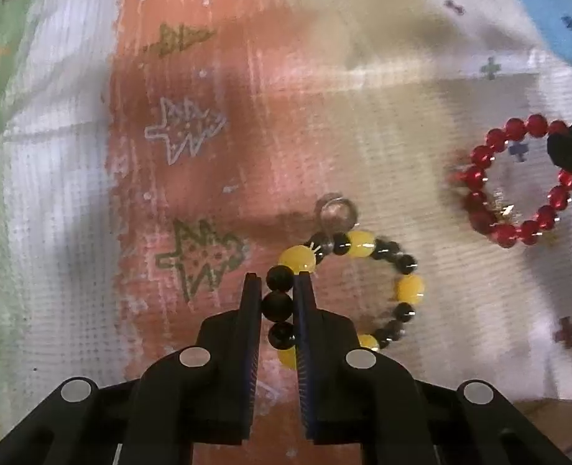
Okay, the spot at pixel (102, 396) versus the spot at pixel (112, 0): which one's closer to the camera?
the spot at pixel (102, 396)

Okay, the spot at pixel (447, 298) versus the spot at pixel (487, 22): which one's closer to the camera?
the spot at pixel (447, 298)

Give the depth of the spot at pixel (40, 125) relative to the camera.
17.7 centimetres

